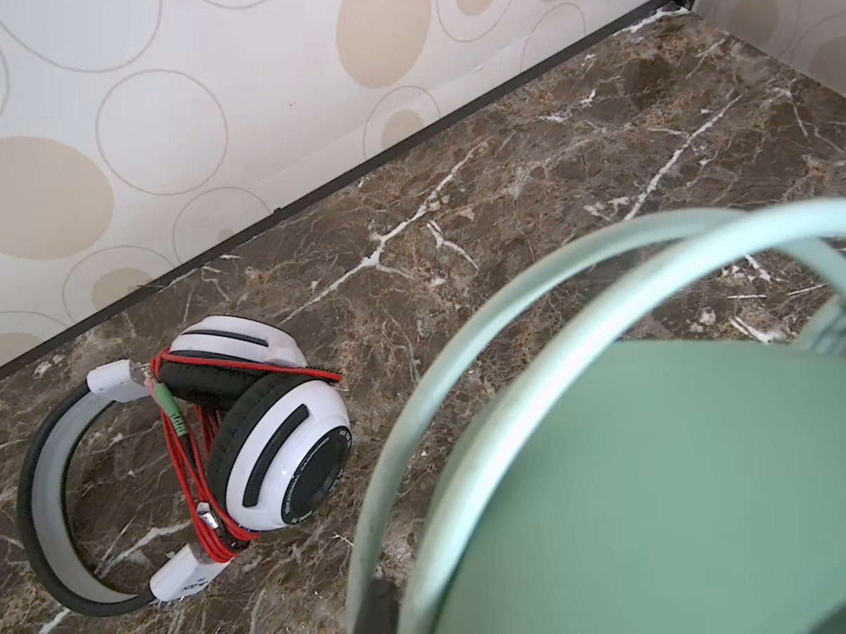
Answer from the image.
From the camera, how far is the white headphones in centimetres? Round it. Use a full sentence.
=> From the viewpoint of this photo, the white headphones is 27 centimetres away.
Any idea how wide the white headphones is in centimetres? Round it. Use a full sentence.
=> Edge to edge, the white headphones spans 15 centimetres.
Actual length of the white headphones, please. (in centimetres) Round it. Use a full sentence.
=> End to end, the white headphones spans about 24 centimetres.
